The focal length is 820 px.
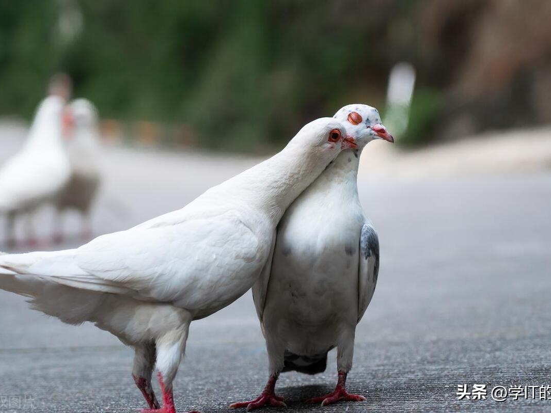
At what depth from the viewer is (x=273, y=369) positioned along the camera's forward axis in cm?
266

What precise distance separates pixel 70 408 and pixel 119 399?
0.19 m

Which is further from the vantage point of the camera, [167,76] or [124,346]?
[167,76]

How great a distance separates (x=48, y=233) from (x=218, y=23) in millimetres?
14072

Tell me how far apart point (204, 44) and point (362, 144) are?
803 inches

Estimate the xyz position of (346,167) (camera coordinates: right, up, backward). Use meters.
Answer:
(0.23, 0.13, -2.65)

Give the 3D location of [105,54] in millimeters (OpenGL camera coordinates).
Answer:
(-5074, 4543, -24445)

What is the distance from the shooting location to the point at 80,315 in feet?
7.85

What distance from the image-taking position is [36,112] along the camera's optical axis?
2551cm

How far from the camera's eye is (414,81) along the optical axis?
1861 cm

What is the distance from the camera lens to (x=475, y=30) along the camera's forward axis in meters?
16.5

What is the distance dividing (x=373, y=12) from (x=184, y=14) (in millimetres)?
5503

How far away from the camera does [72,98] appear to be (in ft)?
83.0

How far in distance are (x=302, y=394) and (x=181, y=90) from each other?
67.0ft

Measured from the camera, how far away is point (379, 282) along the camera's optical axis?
5540mm

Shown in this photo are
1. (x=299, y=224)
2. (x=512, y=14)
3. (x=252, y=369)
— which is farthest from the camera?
(x=512, y=14)

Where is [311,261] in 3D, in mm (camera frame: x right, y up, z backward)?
(112, -170, -2514)

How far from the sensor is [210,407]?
2678 mm

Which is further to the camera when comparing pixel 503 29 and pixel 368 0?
pixel 368 0

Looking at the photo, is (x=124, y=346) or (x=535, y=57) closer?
(x=124, y=346)

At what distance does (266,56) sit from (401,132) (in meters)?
5.41

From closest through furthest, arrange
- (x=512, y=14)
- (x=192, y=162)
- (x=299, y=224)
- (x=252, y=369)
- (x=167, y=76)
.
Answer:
(x=299, y=224)
(x=252, y=369)
(x=512, y=14)
(x=192, y=162)
(x=167, y=76)

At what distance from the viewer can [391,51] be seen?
19240 mm
